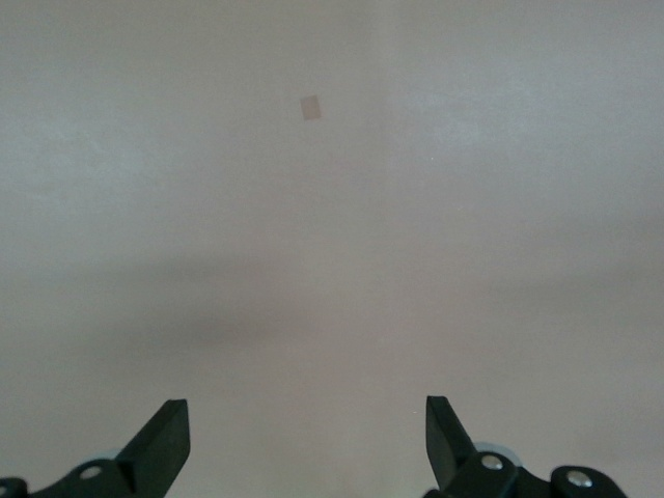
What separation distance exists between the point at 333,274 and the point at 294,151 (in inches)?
6.98

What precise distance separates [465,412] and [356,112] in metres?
0.471

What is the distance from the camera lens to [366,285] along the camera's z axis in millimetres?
575

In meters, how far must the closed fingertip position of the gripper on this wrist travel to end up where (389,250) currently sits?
0.417

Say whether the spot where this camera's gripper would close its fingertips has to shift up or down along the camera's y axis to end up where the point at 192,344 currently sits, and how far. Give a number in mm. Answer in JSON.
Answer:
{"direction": "down", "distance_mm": 72}

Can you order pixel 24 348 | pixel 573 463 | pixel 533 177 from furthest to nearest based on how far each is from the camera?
1. pixel 573 463
2. pixel 24 348
3. pixel 533 177

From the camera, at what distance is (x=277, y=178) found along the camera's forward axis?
0.548 metres

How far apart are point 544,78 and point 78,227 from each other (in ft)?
2.177

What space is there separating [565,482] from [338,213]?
47.8cm

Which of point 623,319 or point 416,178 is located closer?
point 416,178

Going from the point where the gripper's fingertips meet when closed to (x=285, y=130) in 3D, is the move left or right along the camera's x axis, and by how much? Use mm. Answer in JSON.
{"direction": "left", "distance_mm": 56}

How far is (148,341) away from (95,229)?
176mm

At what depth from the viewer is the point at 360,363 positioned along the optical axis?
23.52 inches

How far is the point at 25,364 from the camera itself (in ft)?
1.938

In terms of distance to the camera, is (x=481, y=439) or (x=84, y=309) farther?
(x=481, y=439)

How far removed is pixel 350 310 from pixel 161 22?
1.495 ft

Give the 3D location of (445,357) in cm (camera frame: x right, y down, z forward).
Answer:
(16.4, 15.4, 59.7)

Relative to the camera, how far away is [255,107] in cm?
53.0

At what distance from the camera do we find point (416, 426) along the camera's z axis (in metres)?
0.617

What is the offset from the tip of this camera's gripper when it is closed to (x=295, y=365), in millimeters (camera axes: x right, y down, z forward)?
(-49, 104, 433)

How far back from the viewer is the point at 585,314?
586 mm

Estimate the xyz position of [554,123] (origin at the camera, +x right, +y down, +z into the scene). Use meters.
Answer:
(0.295, -0.174, 0.536)

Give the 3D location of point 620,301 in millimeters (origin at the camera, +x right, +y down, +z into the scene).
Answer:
(418, 70, 582)

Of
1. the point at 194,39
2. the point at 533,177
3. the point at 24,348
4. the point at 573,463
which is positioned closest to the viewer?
the point at 194,39

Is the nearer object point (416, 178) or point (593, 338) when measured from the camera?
point (416, 178)

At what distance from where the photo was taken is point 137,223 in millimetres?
557

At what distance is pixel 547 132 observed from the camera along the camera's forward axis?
538 mm
